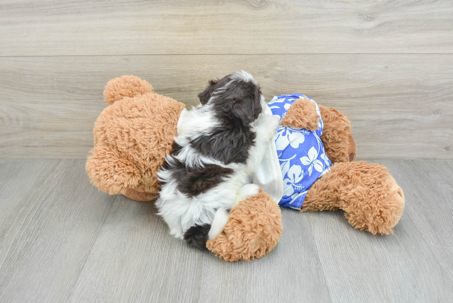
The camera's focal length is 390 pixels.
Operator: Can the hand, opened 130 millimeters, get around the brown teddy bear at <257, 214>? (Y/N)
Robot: N
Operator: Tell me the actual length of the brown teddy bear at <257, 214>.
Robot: 430 millimeters
